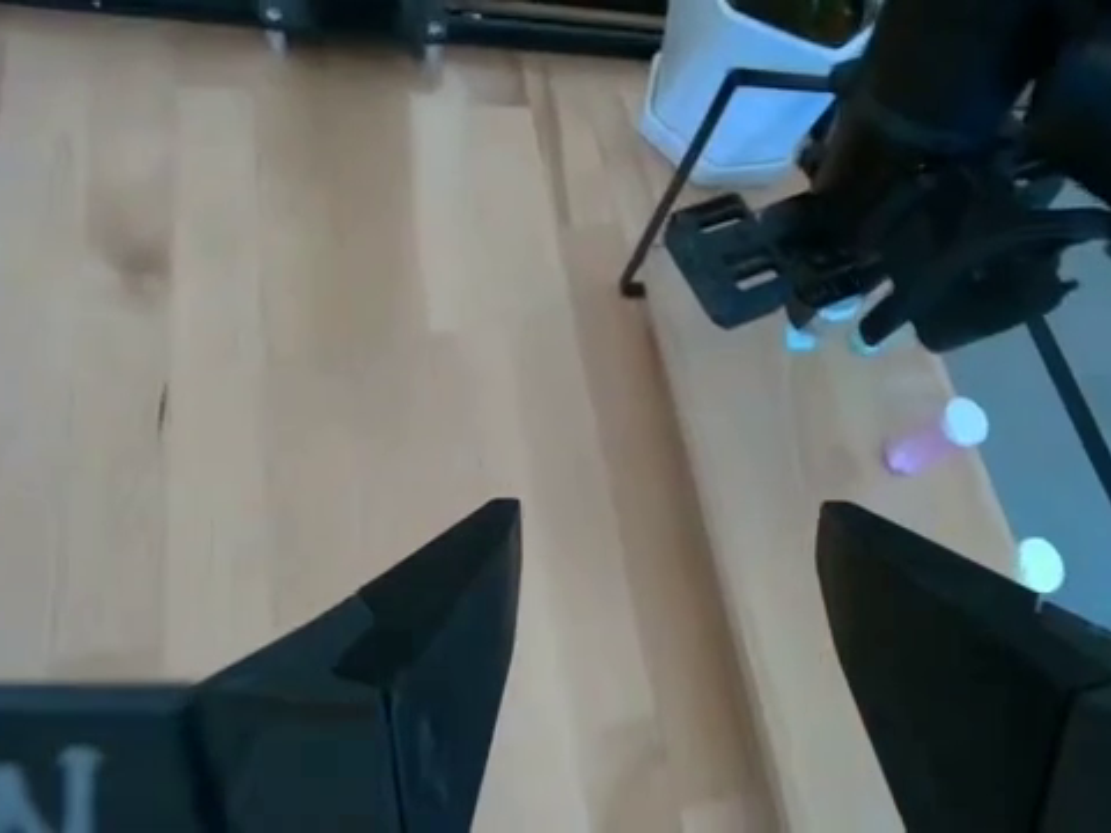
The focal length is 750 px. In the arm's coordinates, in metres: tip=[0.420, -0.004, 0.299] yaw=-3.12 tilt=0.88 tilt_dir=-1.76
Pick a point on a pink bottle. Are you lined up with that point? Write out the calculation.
Pink bottle: at (917, 450)
Where the gripper would land if lowered straight down: (466, 727)
Gap right in the image ≈ 0.240 m
Gap up in the image ≈ 0.148 m
Image right, in the arm's axes = (cos(yaw), sin(yaw)) = (cos(-3.12), sin(-3.12)) = (-1.000, -0.022)
Image up, in the arm's axes = (-sin(yaw), cos(yaw)) = (0.022, -1.000)
Move = gap right · image right + gap up · image up = 0.240 · (-1.000, -0.022) + 0.148 · (0.022, -1.000) = (-0.237, -0.153) m
New position = tip + move = (0.420, -0.004) + (-0.237, -0.153) = (0.183, -0.157) m
Length of the move = √((-0.237)² + (-0.153)²) = 0.282 m
Lined up (within 0.02 m)? 0.282 ≥ 0.02, so no
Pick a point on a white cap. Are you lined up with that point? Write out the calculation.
White cap: at (964, 419)
Where the gripper would land if lowered straight down: (466, 727)
Gap right in the image ≈ 0.245 m
Gap up in the image ≈ 0.150 m
Image right, in the arm's axes = (cos(yaw), sin(yaw)) = (cos(-3.12), sin(-3.12)) = (-1.000, -0.022)
Image up, in the arm's axes = (-sin(yaw), cos(yaw)) = (0.022, -1.000)
Move = gap right · image right + gap up · image up = 0.245 · (-1.000, -0.022) + 0.150 · (0.022, -1.000) = (-0.242, -0.155) m
New position = tip + move = (0.420, -0.004) + (-0.242, -0.155) = (0.178, -0.159) m
Length of the move = √((-0.242)² + (-0.155)²) = 0.287 m
Lined up (within 0.02 m)? 0.287 ≥ 0.02, so no
